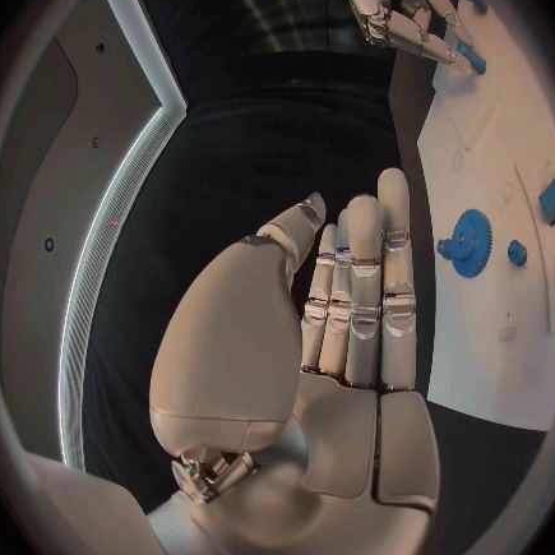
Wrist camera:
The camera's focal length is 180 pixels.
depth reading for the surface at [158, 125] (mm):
1057
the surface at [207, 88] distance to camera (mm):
1021
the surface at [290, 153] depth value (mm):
773
